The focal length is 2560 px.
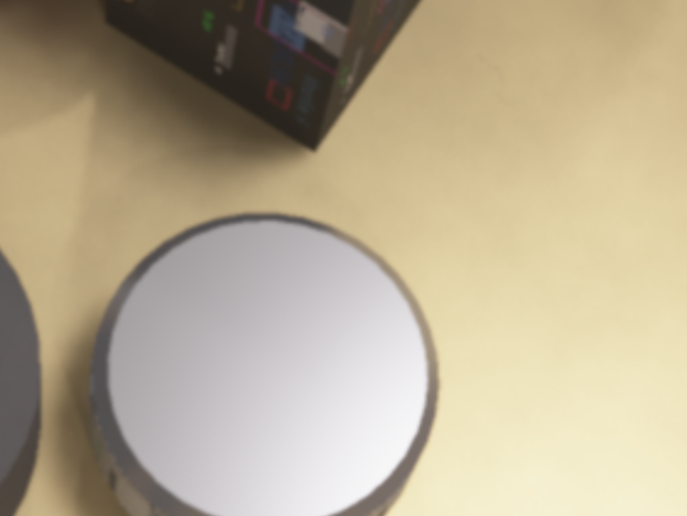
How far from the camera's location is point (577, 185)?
2.253 ft

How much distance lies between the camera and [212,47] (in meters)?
0.661

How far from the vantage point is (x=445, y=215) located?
0.679 m

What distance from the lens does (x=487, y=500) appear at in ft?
2.144

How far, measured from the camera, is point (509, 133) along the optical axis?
69.0 cm
